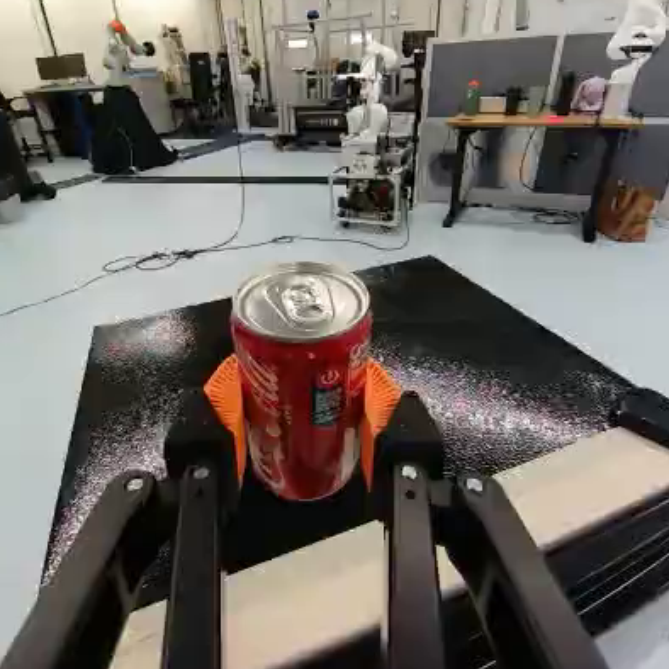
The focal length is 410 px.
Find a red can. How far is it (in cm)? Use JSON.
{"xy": [301, 386], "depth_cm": 16.3}
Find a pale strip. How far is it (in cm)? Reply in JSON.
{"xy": [318, 605], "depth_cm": 22.8}
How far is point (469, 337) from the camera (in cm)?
43.6
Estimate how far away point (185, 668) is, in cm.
7.9
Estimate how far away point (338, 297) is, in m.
0.168
